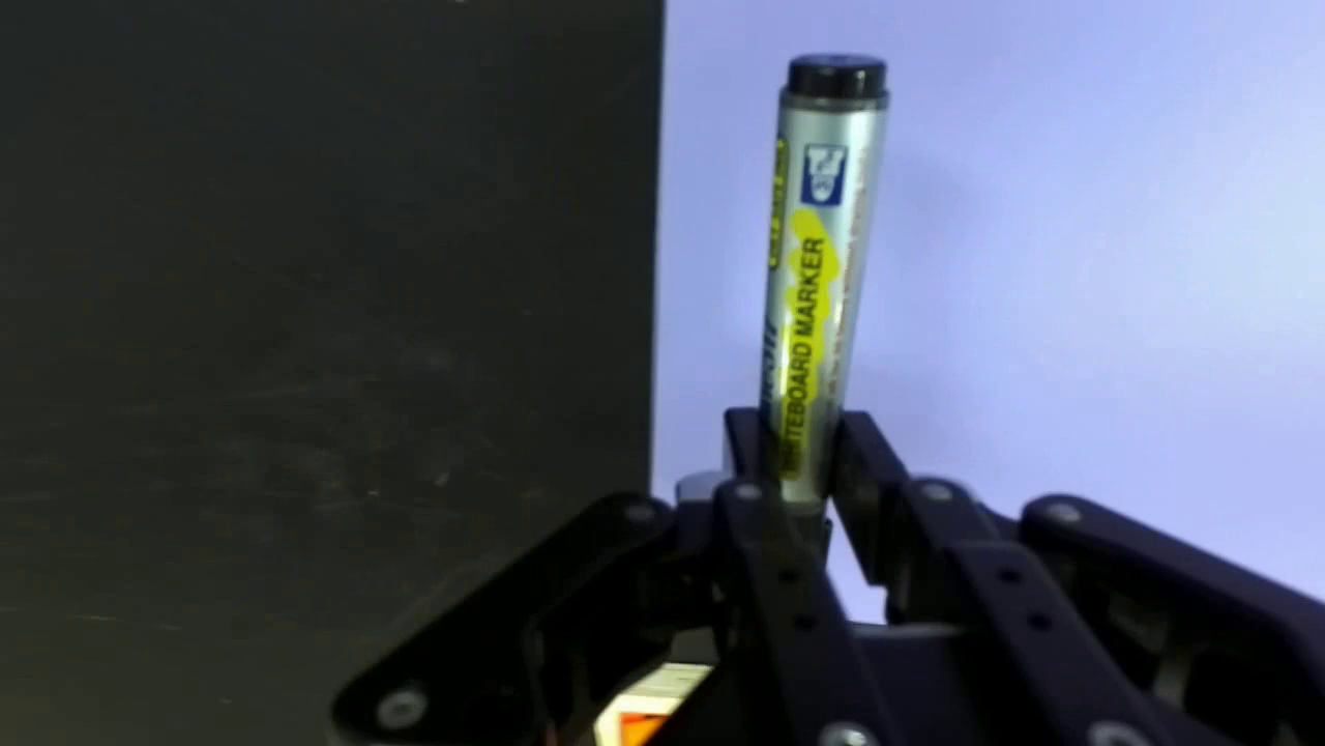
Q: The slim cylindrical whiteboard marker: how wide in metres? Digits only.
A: 0.017
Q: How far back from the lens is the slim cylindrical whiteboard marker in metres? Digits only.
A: 0.138
